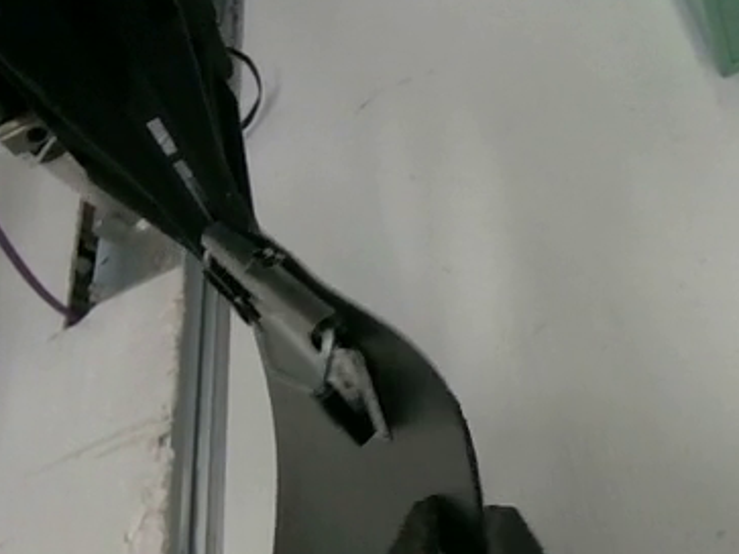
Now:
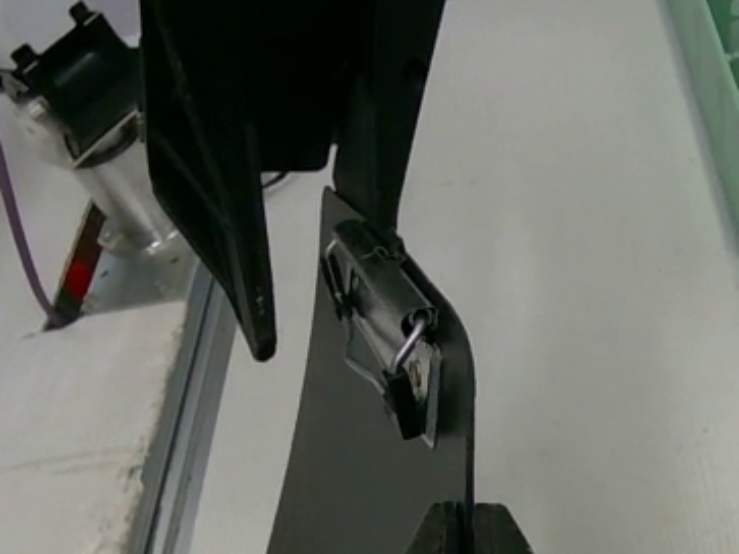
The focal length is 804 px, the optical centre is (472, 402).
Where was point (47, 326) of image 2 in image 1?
[66, 324]
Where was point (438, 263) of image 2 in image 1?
[410, 163]
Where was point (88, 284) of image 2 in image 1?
[92, 274]
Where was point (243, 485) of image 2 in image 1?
[262, 429]
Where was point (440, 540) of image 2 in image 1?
on the gripper
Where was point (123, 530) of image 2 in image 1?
[162, 496]
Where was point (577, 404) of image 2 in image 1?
[567, 268]
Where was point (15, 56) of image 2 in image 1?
out of view
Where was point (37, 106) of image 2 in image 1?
out of view
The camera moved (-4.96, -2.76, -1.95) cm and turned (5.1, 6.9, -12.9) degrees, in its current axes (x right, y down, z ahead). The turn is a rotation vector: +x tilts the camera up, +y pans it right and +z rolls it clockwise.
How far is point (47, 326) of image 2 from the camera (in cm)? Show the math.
In image 1: (66, 324)
Lens distortion: small
With the camera's turn undone = (66, 324) rotated by (-5.1, -6.9, 12.9) degrees = (-36, 287)
Parallax in x = -36 - 47 = -83 px
Pixels from centre = -36 - 472 = -508 px
Depth = (focal length * move right - pixels from centre * move ahead) / parallax = (804 * (-4.96) - (-508) * (-1.95)) / (-83) = (-3987.84 - 990.6) / (-83) = -4978.44 / (-83) = 60.0 cm
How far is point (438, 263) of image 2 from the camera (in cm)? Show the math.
In image 1: (410, 163)
Lens distortion: small
With the camera's turn undone = (410, 163) rotated by (-5.1, -6.9, 12.9) degrees = (361, 218)
Parallax in x = 361 - 438 = -77 px
Pixels from centre = 361 - 472 = -111 px
Depth = (focal length * move right - pixels from centre * move ahead) / parallax = (804 * (-4.96) - (-111) * (-1.95)) / (-77) = (-3987.84 - 216.45) / (-77) = -4204.29 / (-77) = 54.6 cm
